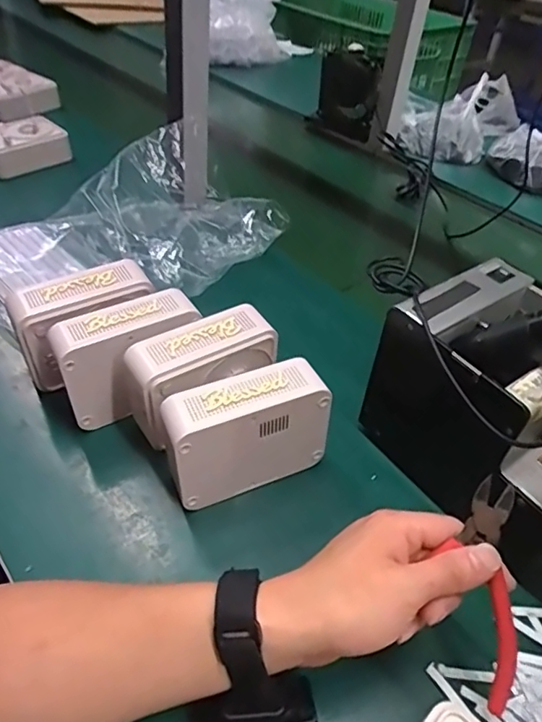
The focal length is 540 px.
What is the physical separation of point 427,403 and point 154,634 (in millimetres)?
316

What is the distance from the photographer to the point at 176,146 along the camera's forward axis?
708 millimetres

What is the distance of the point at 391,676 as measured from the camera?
359mm

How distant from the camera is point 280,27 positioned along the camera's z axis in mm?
1514

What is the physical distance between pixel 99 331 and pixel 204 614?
0.244m

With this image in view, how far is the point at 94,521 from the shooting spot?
1.431 ft

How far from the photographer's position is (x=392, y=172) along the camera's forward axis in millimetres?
1070

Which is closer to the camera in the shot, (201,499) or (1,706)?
(1,706)

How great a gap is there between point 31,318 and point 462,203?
2.268ft

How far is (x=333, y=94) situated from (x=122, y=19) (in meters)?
0.725

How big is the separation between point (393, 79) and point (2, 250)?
0.693m

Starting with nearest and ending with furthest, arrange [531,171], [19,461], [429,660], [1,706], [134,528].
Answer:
1. [1,706]
2. [429,660]
3. [134,528]
4. [19,461]
5. [531,171]

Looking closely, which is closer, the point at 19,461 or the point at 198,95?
the point at 19,461

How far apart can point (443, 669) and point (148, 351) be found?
1.006 ft

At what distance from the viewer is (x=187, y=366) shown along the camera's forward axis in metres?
0.431

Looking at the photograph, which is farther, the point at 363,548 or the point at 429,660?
the point at 429,660

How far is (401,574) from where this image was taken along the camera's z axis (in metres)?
0.299

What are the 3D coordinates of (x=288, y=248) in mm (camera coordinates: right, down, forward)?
(29, -187, 899)

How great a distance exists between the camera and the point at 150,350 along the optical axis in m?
0.427

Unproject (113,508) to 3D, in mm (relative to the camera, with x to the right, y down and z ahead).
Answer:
(-128, 120, 442)

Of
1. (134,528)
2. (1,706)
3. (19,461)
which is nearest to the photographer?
(1,706)

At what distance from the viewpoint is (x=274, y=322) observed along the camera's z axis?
1.033 m

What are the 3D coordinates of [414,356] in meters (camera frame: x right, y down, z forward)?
(0.122, -0.004, 0.460)
